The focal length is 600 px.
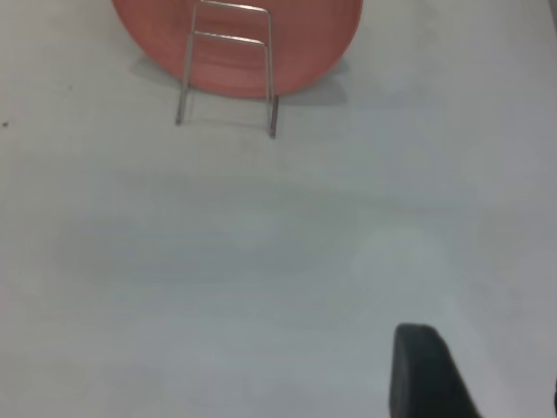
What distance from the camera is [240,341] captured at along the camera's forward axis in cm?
43.4

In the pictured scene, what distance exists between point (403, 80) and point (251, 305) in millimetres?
277

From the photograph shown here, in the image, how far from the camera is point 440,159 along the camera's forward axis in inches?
21.33

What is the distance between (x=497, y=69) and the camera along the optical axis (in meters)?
0.609

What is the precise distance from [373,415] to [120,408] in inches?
6.75

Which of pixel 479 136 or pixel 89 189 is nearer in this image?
pixel 89 189

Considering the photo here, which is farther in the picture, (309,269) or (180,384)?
(309,269)

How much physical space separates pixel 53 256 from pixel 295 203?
0.195 m

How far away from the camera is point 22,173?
19.28 inches

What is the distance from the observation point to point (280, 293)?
0.457 metres

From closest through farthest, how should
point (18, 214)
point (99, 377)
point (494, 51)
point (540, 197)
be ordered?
1. point (99, 377)
2. point (18, 214)
3. point (540, 197)
4. point (494, 51)

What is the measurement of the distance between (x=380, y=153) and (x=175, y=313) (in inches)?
9.08

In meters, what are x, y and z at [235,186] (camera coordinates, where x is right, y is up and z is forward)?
(-0.036, 0.019, 0.505)

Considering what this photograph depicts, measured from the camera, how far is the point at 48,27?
0.579 m

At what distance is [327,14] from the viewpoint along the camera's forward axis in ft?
1.633

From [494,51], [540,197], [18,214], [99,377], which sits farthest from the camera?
[494,51]

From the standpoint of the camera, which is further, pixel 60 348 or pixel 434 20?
pixel 434 20

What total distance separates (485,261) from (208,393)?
242 mm

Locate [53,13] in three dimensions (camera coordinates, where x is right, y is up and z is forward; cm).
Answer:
(-21.9, 19.1, 58.9)

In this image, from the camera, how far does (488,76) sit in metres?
0.602

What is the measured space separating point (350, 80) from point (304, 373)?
0.949 feet

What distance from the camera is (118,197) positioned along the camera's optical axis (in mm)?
487

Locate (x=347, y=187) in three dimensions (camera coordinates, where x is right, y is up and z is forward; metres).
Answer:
(0.058, 0.019, 0.516)
